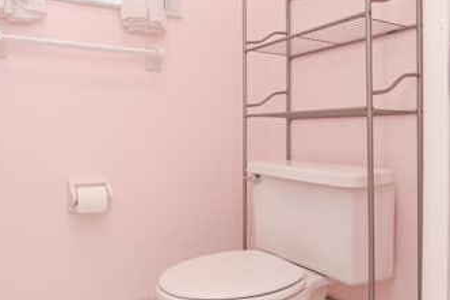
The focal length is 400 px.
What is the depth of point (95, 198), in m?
1.47
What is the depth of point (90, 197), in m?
1.51
